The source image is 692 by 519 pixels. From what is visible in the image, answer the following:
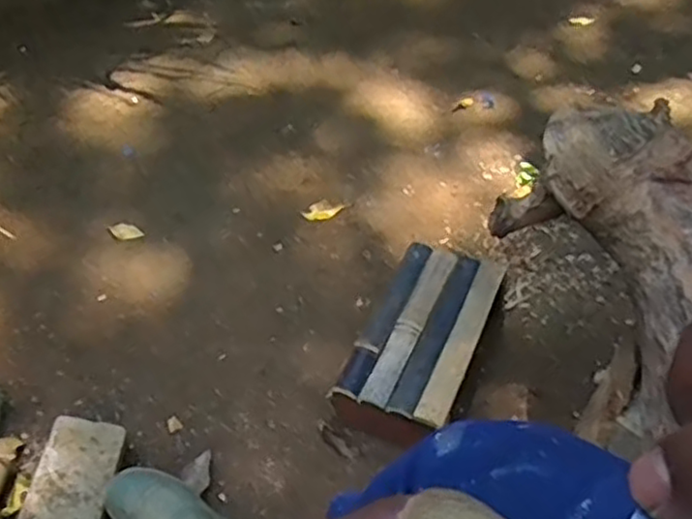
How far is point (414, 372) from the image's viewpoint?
1.088 metres

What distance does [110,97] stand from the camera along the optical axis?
1.863 meters

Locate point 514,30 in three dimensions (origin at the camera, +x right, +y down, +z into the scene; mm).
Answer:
(504, -686, 2067)

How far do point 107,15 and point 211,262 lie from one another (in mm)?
1331

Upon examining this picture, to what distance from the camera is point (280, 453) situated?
112.5cm

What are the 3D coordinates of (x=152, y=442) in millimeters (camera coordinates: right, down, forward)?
(-323, 306, 1149)

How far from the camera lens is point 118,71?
1979 mm

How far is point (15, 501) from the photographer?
102.4 cm

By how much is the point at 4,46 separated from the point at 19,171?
2.491ft

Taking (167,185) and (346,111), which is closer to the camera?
(167,185)

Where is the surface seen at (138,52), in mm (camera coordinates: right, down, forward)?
(-626, -624, 2084)

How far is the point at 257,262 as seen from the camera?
1430 millimetres

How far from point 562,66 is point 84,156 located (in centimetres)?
129.2

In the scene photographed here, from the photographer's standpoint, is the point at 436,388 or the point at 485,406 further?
the point at 485,406

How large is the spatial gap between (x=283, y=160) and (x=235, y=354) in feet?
1.865

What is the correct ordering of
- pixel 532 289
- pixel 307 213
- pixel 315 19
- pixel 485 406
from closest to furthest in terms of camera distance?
pixel 485 406, pixel 532 289, pixel 307 213, pixel 315 19

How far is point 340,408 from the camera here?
1.153 metres

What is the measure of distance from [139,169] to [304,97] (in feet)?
1.593

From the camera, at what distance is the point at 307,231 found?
1485 mm

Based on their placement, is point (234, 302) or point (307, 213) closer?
point (234, 302)

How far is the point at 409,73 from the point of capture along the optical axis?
6.555 feet

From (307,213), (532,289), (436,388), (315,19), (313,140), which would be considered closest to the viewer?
(436,388)

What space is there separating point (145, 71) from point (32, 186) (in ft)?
1.778
